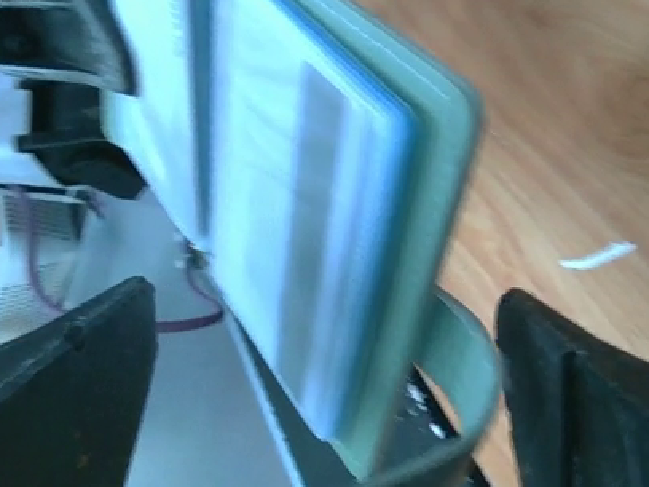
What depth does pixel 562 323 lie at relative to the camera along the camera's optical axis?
0.113m

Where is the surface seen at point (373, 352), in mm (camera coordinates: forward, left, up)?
(138, -10, -22)

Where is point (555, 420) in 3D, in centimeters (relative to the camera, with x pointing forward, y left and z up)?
(10.2, -3.5, -2.6)

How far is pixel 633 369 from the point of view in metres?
0.093

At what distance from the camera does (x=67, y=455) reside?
106 millimetres

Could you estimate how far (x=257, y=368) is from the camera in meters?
0.489

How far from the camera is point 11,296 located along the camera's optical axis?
908 millimetres

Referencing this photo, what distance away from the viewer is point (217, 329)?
54.9 cm

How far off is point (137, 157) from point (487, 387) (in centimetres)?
14.6

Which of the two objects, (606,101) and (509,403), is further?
(606,101)

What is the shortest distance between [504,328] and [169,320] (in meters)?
0.534

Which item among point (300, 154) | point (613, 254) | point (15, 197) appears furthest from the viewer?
point (15, 197)

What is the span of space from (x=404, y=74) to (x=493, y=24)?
0.789 ft

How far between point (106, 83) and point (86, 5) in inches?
0.90

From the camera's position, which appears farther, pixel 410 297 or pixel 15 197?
pixel 15 197

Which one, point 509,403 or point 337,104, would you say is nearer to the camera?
point 337,104

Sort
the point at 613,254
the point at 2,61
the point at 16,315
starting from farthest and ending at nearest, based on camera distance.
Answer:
1. the point at 16,315
2. the point at 613,254
3. the point at 2,61

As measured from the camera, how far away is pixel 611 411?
8.0 cm

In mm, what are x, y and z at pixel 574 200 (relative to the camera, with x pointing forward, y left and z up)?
(278, -104, 18)

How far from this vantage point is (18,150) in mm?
455

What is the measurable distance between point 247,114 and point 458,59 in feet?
0.735

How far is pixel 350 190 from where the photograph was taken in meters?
0.118

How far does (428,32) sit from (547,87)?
93 millimetres
